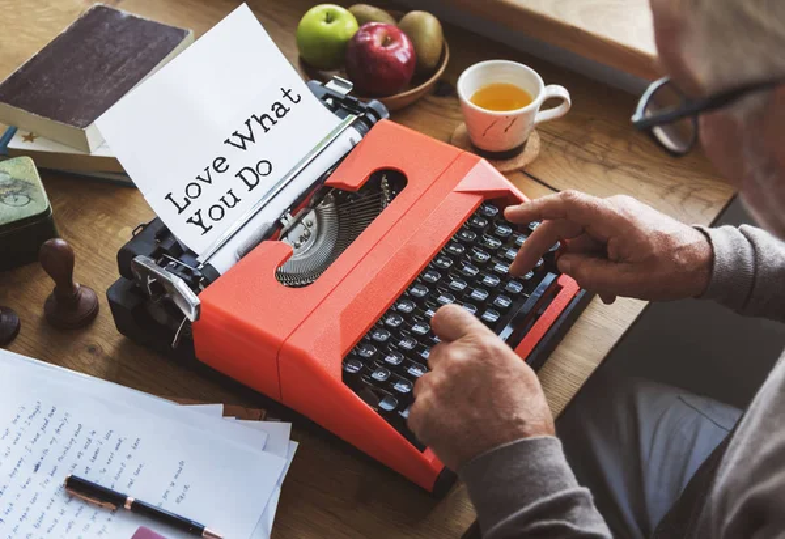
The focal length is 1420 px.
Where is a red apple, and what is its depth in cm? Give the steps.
Position in the image: (380, 59)
Opposite edges: (380, 22), (381, 94)
Apparent span = √((381 − 380)² + (94 − 22)²) = 72 px
Actual span ≈ 7.5 cm
Distance from the camera = focal length × actual span / apparent span = 1420 × 7.5 / 72 = 147.9 cm
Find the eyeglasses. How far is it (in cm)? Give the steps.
Position in the image: (682, 113)
Opposite edges: (635, 126), (784, 81)
Apparent span = √((784 − 635)² + (126 − 81)²) = 156 px
Actual span ≈ 11.5 cm
Distance from the camera = focal length × actual span / apparent span = 1420 × 11.5 / 156 = 104.7 cm
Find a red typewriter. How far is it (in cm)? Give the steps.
Position in the image: (352, 284)
Opposite edges: (121, 327), (556, 245)
Apparent span = √((556 − 121)² + (327 − 245)²) = 443 px
Actual span ≈ 40.2 cm
Distance from the camera = focal length × actual span / apparent span = 1420 × 40.2 / 443 = 128.9 cm
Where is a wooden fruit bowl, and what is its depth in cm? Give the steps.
Position in the image: (389, 100)
Opposite edges: (300, 71), (435, 84)
Apparent span = √((435 − 300)² + (84 − 71)²) = 136 px
Actual span ≈ 14.5 cm
Distance from the camera = focal length × actual span / apparent span = 1420 × 14.5 / 136 = 151.4 cm
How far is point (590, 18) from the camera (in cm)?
154.4
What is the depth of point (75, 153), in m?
1.442
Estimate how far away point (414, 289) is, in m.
1.289
